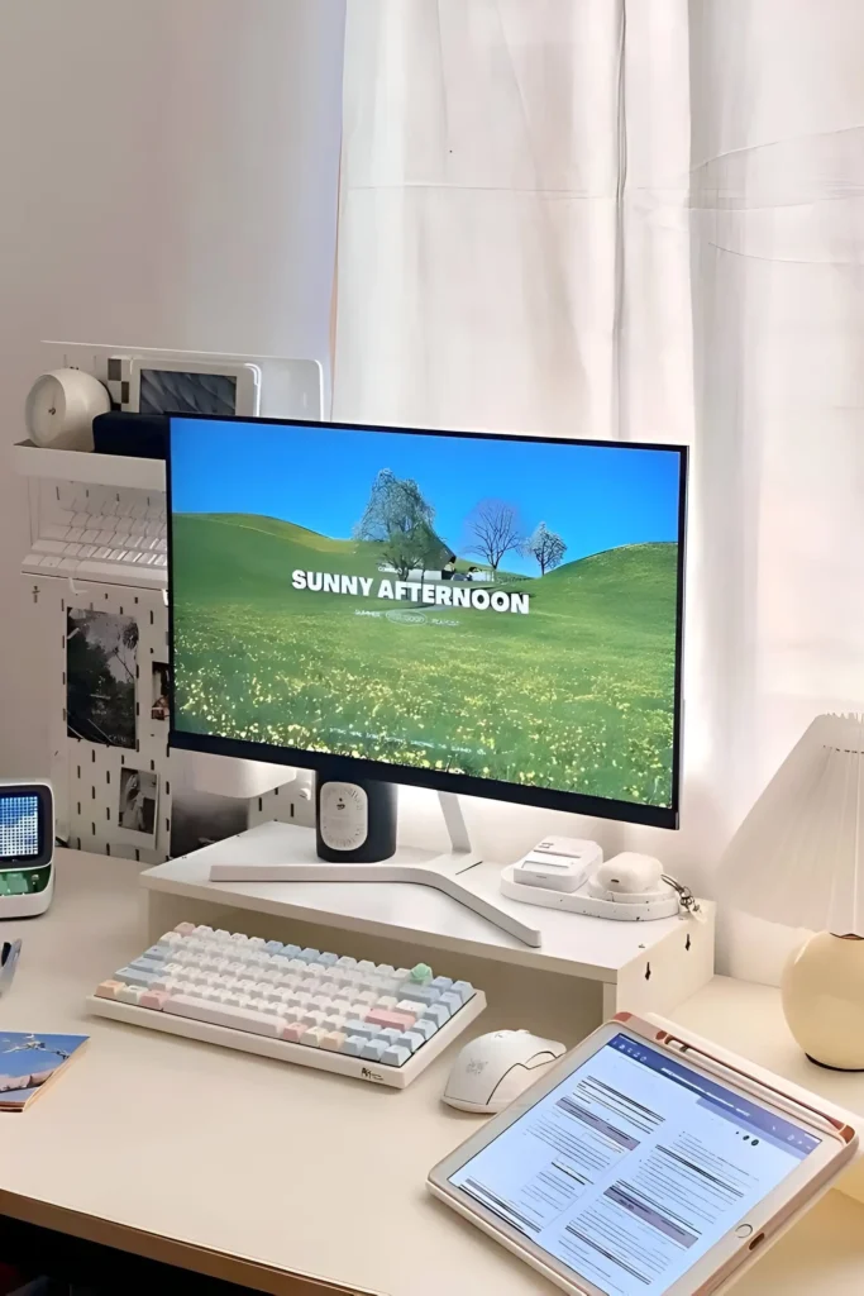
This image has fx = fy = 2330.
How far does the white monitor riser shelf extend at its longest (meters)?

0.51 meters or so.

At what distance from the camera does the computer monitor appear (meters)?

Looks like 2.07 meters.

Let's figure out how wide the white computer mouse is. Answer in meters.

Around 0.06 meters across.

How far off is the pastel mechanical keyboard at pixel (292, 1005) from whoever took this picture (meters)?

The pastel mechanical keyboard at pixel (292, 1005) sits about 1.97 meters away.

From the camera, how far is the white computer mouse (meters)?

1.86 meters from the camera.

